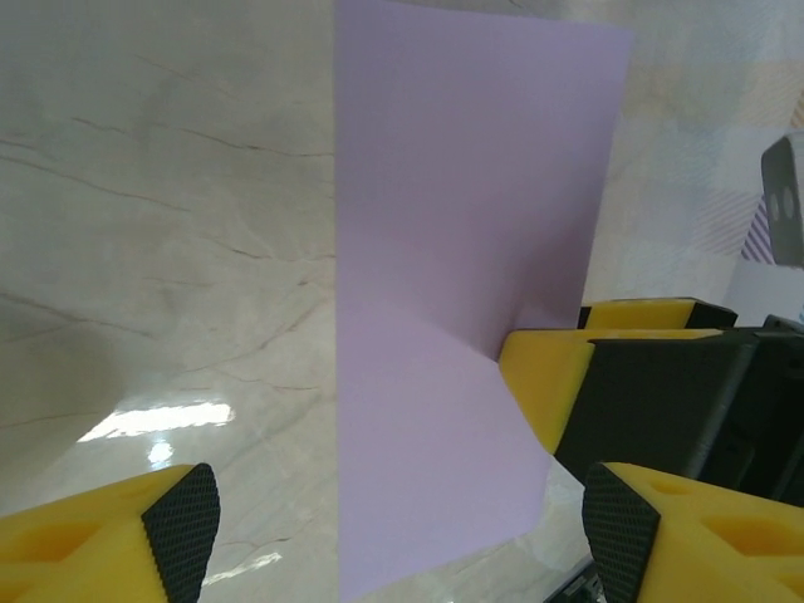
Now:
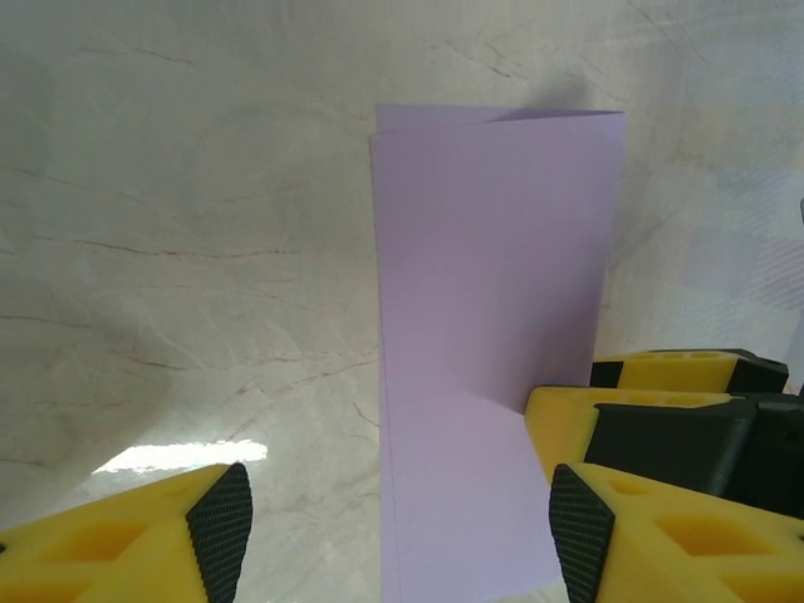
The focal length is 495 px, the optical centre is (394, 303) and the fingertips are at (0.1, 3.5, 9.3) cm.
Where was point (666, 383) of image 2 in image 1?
[638, 324]
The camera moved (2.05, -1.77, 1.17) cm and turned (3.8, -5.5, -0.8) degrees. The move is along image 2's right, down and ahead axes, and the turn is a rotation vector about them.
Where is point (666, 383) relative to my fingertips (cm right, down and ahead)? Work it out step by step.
Same point in image 1: (638, 324)
Lens distortion: small
Without the rotation = (638, 324) rotated by (-3.8, 5.5, 0.8) degrees = (701, 363)
Disparity in x = 701 - 666 = 35 px
Pixels from centre = 701 - 394 = 307 px
Depth = (focal length * move right - pixels from centre * move ahead) / disparity = (495 * 2.05 - 307 * 1.17) / 35 = (1014.75 - 359.19) / 35 = 655.56 / 35 = 18.7 cm
Right of the camera = (x - centre x) * depth / focal length = (666 - 394) * 18.7 / 495 = 10.3 cm
Down from the camera = (y - centre y) * depth / focal length = (383 - 303) * 18.7 / 495 = 3.0 cm
From the fingertips = (right, down, depth) - fingertips = (10.3, 3.0, 18.7) - (0.1, 3.5, 9.3) = (10.2, -0.5, 9.4) cm
Is that point where the fingertips would close? no
